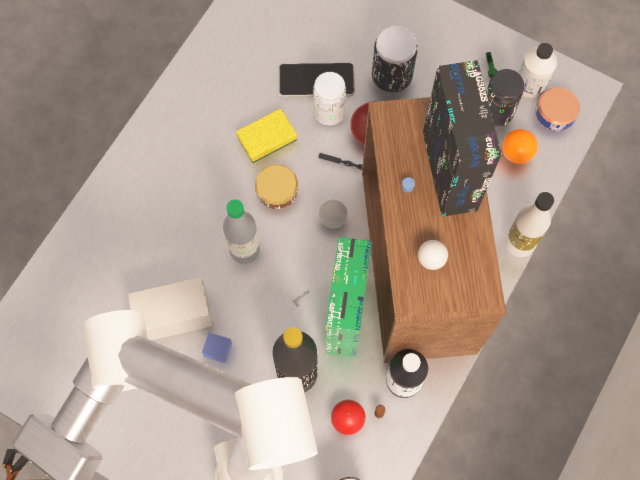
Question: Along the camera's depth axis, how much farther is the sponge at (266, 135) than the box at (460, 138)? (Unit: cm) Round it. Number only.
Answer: 56

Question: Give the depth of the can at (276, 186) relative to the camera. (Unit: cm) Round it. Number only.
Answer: 192

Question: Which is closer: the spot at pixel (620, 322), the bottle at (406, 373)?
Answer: bottle at (406, 373)

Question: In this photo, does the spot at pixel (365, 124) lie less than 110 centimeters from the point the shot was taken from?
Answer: nope

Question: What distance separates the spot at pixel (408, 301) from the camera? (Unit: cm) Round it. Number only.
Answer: 156

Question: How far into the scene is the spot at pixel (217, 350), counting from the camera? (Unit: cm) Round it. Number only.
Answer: 182

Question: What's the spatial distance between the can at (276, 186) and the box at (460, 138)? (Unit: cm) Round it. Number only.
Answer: 59

